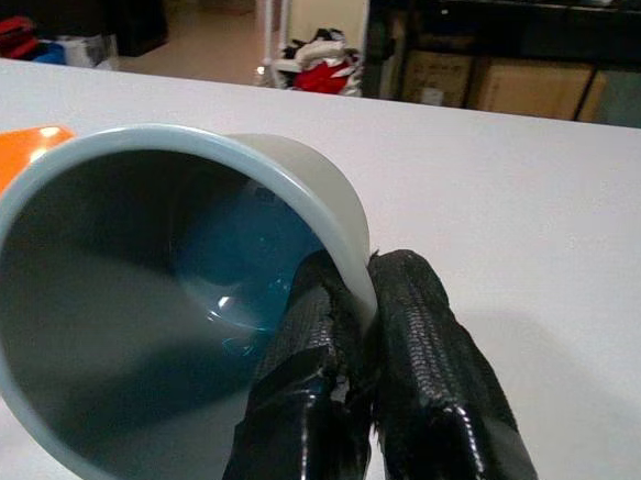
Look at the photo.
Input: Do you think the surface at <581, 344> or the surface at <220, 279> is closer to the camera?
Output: The surface at <220, 279>.
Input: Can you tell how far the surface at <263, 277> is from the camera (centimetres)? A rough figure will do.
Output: 15 cm.
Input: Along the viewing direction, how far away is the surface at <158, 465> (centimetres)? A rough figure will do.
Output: 9 cm.
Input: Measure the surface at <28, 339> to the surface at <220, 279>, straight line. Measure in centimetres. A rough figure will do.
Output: 7 cm.
